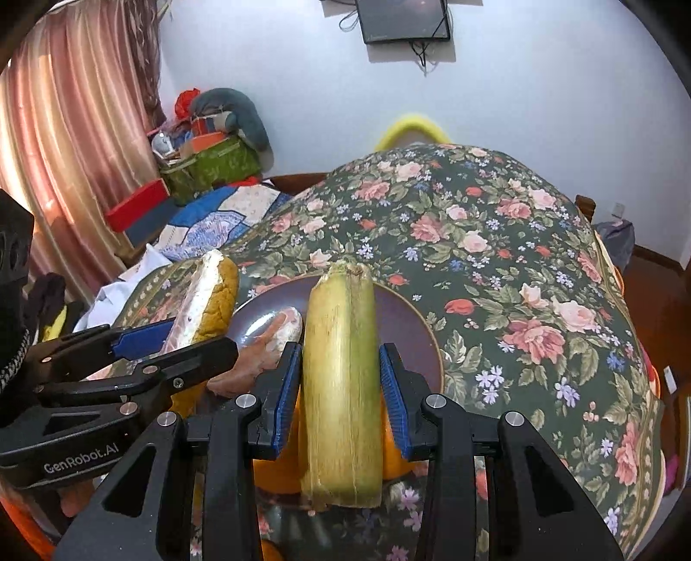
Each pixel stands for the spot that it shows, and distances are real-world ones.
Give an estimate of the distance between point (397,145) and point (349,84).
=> 40.9 centimeters
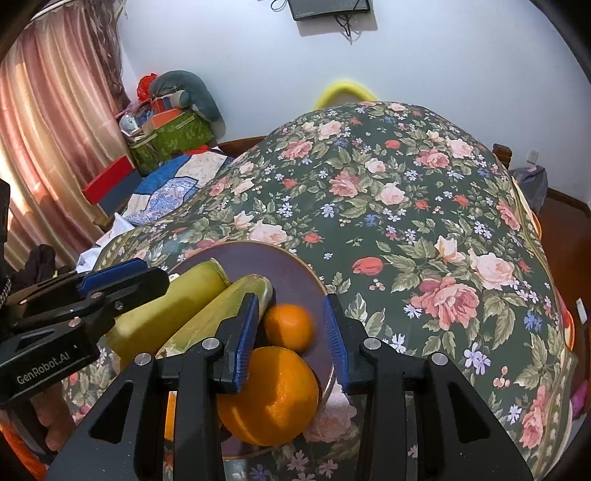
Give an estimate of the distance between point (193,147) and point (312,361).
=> 160.7 centimeters
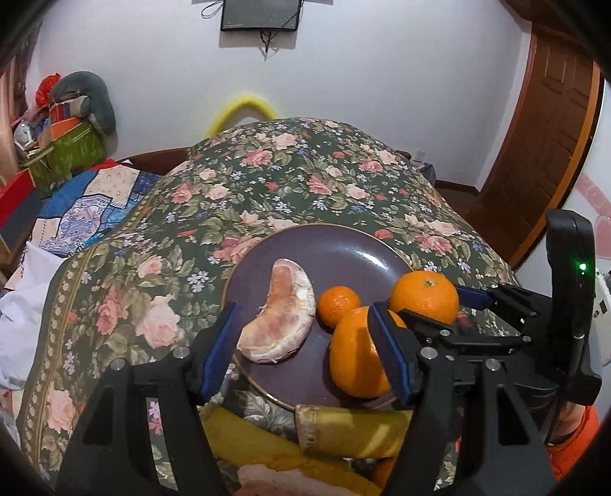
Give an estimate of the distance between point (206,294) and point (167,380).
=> 15.4 centimeters
